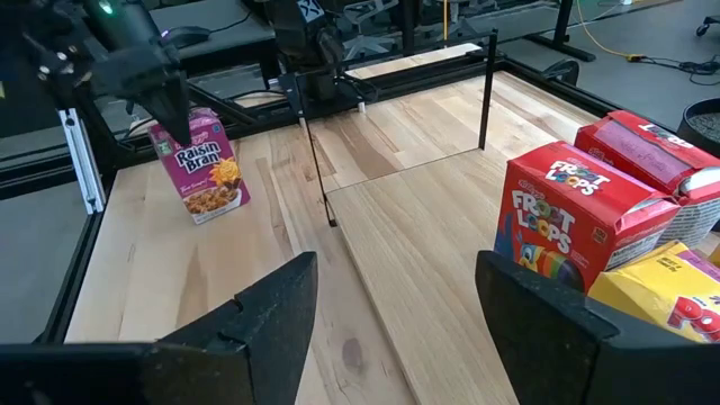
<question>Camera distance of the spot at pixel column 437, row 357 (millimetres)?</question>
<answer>255 millimeters.</answer>
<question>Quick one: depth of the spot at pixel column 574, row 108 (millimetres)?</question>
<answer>595 millimeters.</answer>
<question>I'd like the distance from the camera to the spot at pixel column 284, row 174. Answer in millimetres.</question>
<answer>532 millimeters.</answer>
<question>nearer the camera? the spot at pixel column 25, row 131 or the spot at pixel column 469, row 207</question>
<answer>The spot at pixel column 469, row 207.</answer>
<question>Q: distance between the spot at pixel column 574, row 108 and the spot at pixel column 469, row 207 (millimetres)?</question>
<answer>365 millimeters.</answer>
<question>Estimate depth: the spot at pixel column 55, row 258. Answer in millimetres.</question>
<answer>448 millimeters.</answer>
